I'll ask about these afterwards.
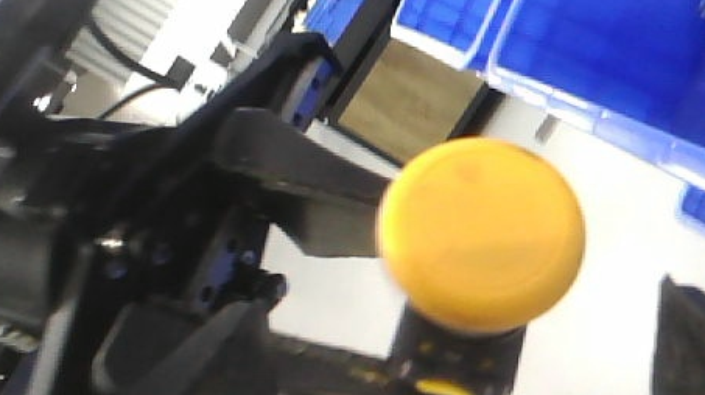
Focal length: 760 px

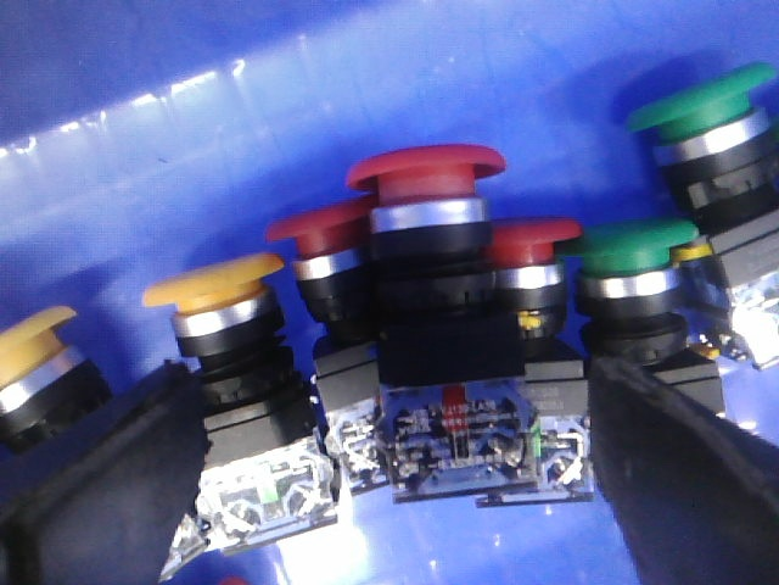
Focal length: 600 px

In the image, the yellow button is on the left.
